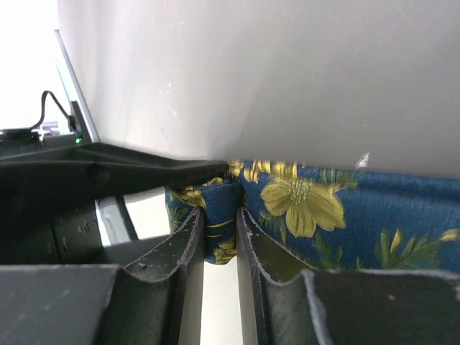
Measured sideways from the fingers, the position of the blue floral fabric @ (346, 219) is 4 cm right.
